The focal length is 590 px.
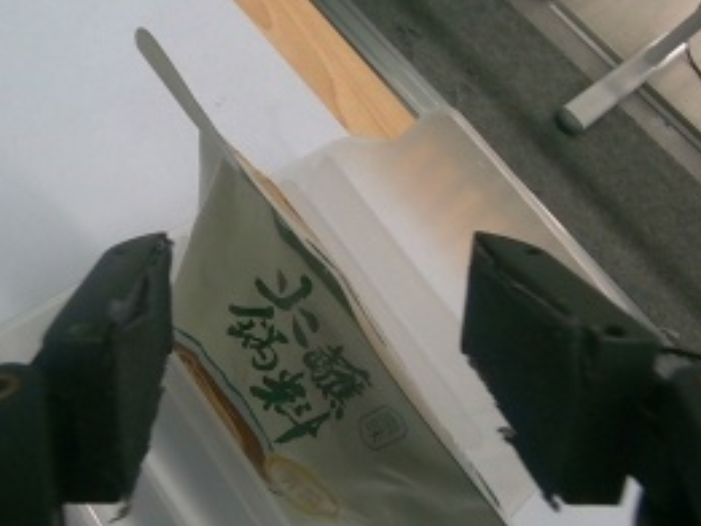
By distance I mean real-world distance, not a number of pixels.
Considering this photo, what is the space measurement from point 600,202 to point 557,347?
4.582 feet

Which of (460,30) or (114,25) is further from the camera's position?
(460,30)

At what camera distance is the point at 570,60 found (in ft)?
4.964

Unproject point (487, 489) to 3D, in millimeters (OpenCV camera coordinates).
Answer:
(31, 53, 143)

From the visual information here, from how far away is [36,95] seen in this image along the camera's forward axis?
277 mm

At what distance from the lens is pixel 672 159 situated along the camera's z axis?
1.502m

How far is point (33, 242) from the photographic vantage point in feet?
0.830

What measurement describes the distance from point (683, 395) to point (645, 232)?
1.452 meters

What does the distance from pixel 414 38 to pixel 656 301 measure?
77.3 cm

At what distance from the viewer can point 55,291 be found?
0.817 ft

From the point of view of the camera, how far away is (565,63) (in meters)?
1.502

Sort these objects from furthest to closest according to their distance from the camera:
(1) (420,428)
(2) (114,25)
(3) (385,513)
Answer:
(2) (114,25) > (3) (385,513) > (1) (420,428)

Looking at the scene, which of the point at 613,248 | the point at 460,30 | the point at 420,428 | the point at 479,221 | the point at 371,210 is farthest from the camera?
the point at 460,30

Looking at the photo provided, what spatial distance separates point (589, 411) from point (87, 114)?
28.3cm

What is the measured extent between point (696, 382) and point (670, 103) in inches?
68.59

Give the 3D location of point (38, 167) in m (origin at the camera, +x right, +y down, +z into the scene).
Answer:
(-0.152, -0.047, 0.265)

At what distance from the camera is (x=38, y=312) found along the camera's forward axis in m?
0.240

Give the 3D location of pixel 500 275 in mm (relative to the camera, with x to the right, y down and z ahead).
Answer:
(22, 2, 91)

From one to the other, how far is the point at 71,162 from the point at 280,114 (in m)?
0.119

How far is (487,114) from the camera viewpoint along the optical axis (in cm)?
134.7

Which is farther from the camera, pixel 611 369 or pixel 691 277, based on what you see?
pixel 691 277

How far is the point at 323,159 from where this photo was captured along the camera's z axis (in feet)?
0.868

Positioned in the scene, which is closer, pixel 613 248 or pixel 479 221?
pixel 479 221
